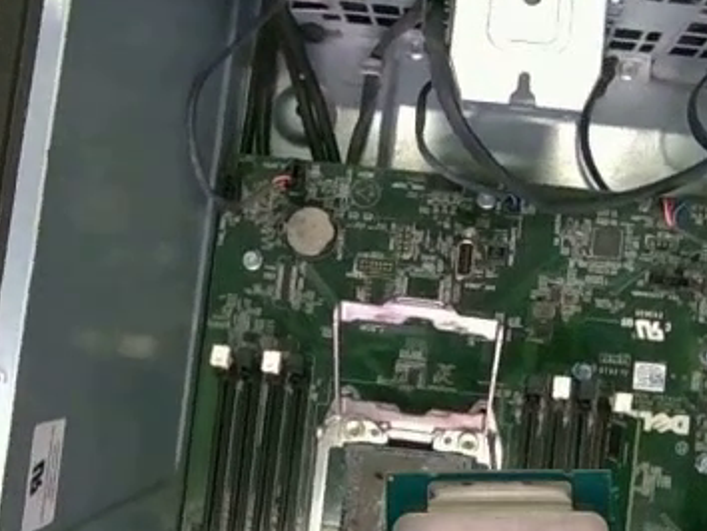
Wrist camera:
### How far does the point at (202, 260) lie from the point of view of this shot?
1: 721 mm
2: 335 mm
3: 155 mm
4: 72 mm
2

### Where along the depth axis is the point at (388, 18), counting from the camera?
1: 536 mm
2: 334 mm
3: 208 mm
4: 130 mm
2

### How far from the camera would you say the point at (514, 354) is?
1: 320 mm
2: 188 mm
1

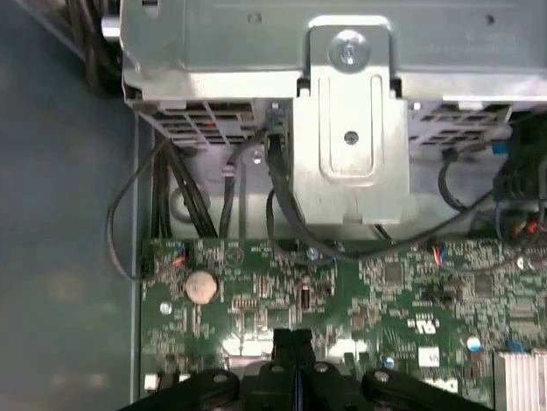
### How far does the point at (305, 32) lie from the point of view of this shot?
1: 71 mm
2: 34 mm
3: 148 mm
3

### Where along the depth axis is the point at (526, 377), counting from the camera?
1: 209 mm
2: 105 mm
1

### How far from the camera would you say the point at (312, 173) is?
1: 83 mm
2: 433 mm
3: 144 mm
4: 250 mm
3

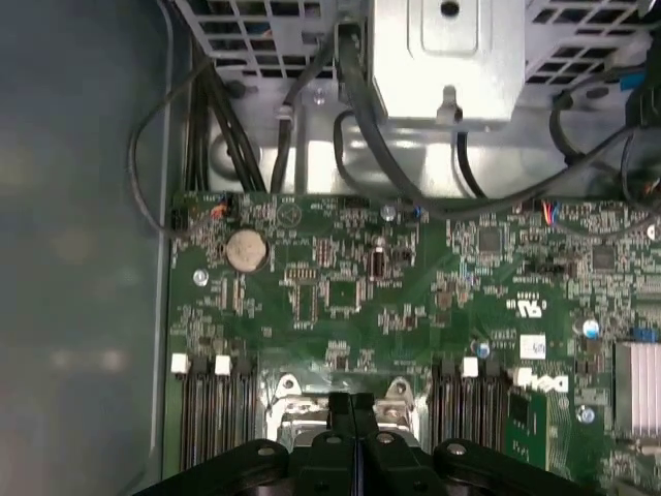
### How far does the point at (378, 386) lie from the point of view of this shot?
1: 145 mm
2: 204 mm
2

### Where along the depth axis is the point at (516, 153), counting from the camera?
1: 223 mm
2: 488 mm
1

### How far from the camera would you say the point at (223, 177) is?
1: 530 mm
2: 225 mm
3: 345 mm
2

